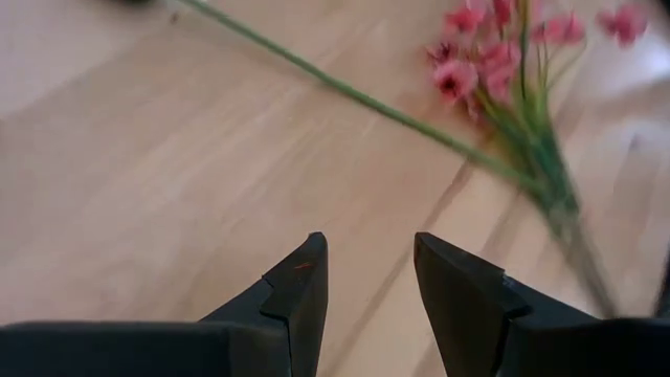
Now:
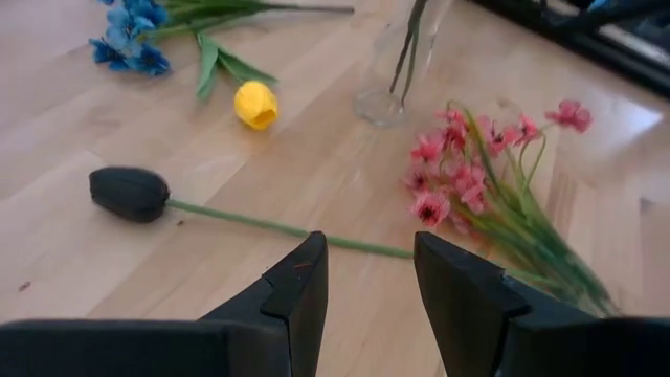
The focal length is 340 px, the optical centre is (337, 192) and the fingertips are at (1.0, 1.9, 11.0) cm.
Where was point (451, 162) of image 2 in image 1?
[484, 42]
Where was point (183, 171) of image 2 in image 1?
out of view
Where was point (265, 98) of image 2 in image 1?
out of view
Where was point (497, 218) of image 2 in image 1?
[510, 112]
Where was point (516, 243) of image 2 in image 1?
[518, 140]
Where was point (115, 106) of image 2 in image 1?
out of view
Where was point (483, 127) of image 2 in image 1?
[535, 4]
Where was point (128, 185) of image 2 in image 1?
out of view
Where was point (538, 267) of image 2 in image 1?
[530, 169]
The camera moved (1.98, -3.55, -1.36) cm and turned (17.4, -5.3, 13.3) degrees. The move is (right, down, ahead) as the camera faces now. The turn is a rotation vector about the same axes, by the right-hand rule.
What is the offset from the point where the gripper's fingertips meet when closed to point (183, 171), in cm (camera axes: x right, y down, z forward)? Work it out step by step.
In image 1: out of view, so can't triangulate
Depth: about 25.1 cm
Right of the camera = (x - centre x) * depth / focal length = (183 - 337) * 25.1 / 340 = -11.4 cm
Down from the camera = (y - centre y) * depth / focal length = (171 - 192) * 25.1 / 340 = -1.6 cm
From the fingertips = (right, down, depth) - fingertips = (-11.4, -1.6, 25.1) - (1.0, 1.9, 11.0) = (-12.4, -3.5, 14.1) cm
Between the fingers? no
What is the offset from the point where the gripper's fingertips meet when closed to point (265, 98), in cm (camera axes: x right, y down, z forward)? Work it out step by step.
In image 1: out of view, so can't triangulate
Depth: about 26.4 cm
Right of the camera = (x - centre x) * depth / focal length = (265 - 337) * 26.4 / 340 = -5.6 cm
Down from the camera = (y - centre y) * depth / focal length = (98 - 192) * 26.4 / 340 = -7.3 cm
From the fingertips = (right, down, depth) - fingertips = (-5.6, -7.3, 26.4) - (1.0, 1.9, 11.0) = (-6.6, -9.2, 15.4) cm
Between the fingers? no
